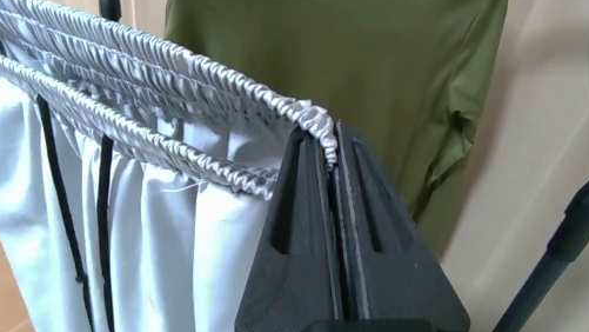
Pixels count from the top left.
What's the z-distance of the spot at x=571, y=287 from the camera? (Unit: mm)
624 millimetres
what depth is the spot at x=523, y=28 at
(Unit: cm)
47.8 centimetres
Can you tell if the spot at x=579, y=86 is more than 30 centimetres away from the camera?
yep
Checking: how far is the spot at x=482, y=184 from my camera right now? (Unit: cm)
60.9 centimetres
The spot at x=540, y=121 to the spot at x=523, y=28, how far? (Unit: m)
0.130 metres
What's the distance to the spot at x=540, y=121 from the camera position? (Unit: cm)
52.1 centimetres
